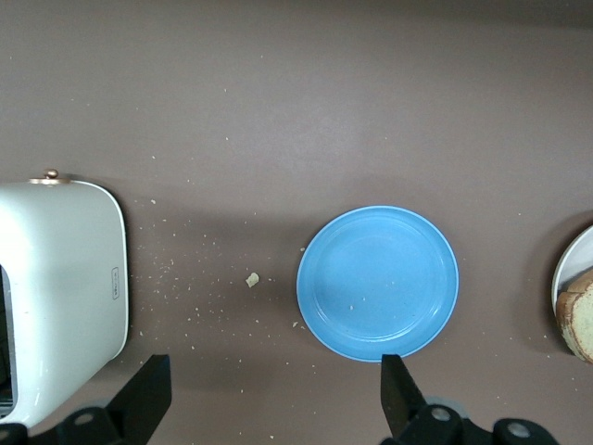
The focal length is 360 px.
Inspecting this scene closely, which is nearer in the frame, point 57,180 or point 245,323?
point 57,180

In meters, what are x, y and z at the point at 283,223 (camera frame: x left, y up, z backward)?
(0.021, 0.003, -0.451)

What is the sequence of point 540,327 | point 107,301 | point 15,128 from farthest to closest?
point 540,327
point 15,128
point 107,301

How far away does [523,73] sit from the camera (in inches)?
16.78

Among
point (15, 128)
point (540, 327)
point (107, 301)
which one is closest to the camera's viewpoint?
point (107, 301)

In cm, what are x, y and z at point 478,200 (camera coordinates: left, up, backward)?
(-22.5, 3.2, -44.8)

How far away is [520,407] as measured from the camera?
489 millimetres

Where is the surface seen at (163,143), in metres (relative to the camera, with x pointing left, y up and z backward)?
(0.166, 0.101, -0.436)

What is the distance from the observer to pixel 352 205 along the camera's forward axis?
1.470 feet

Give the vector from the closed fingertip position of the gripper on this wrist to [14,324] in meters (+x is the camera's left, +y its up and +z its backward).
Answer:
(0.228, -0.019, -0.133)

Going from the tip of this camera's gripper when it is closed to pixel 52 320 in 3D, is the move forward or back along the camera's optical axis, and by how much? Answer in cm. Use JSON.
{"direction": "forward", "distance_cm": 15.0}

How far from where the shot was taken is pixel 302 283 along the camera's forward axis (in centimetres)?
44.4

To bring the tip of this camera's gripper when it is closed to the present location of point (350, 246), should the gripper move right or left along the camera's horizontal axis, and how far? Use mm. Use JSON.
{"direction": "right", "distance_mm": 74}

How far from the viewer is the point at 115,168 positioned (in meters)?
0.440

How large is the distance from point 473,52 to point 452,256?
24.4 cm

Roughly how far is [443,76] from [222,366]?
18.14 inches

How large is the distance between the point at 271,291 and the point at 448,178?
0.264 meters

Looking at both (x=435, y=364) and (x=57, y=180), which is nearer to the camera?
(x=57, y=180)

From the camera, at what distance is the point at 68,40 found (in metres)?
0.418

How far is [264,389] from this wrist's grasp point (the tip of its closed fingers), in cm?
35.8

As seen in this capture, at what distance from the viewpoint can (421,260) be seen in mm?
449

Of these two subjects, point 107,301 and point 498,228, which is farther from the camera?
point 498,228

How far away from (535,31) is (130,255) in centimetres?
56.2

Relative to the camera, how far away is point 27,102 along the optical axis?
42.8 cm

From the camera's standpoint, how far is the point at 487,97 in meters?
0.430

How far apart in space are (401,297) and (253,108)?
0.298m

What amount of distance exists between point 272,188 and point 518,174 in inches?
12.05
